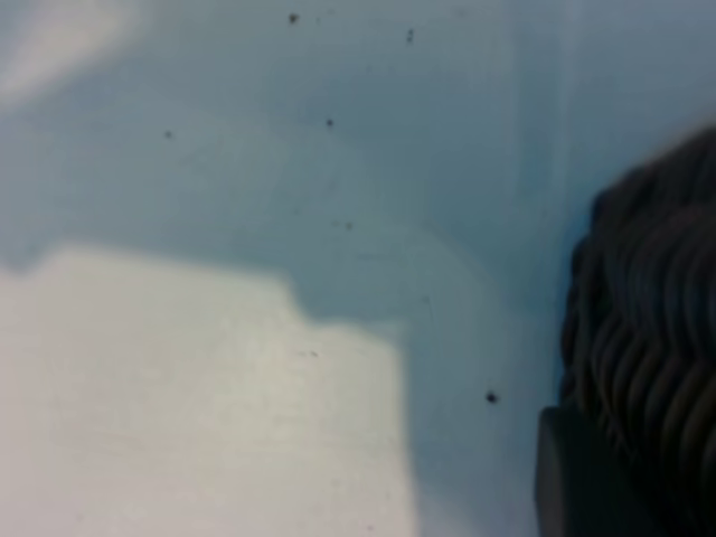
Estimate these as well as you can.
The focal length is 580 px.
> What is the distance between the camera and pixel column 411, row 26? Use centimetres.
11.8
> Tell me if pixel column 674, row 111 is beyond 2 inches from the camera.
yes
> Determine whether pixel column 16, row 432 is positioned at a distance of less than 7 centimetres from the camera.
no
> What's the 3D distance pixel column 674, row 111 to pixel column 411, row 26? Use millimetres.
65
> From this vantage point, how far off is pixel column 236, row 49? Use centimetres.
11.4
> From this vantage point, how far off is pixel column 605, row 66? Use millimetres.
128
